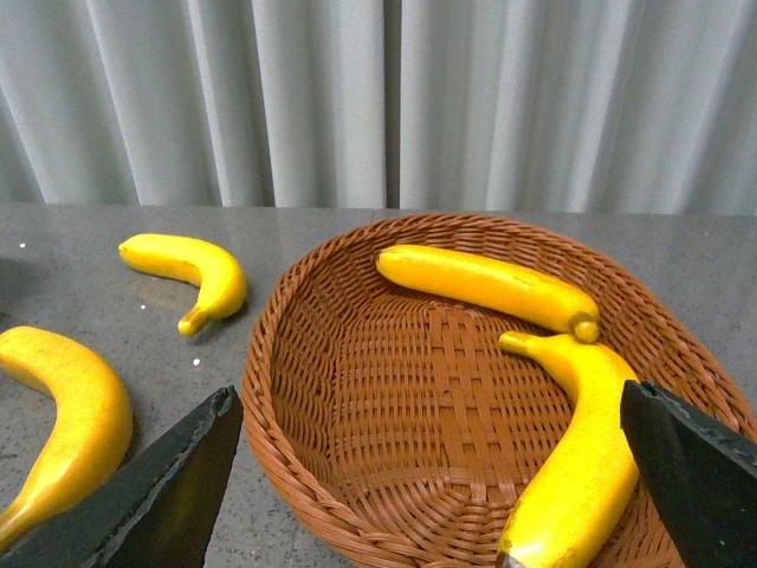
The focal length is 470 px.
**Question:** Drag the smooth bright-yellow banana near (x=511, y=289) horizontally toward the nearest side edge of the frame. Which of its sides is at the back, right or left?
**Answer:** left

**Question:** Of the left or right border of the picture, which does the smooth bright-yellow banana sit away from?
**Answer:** left

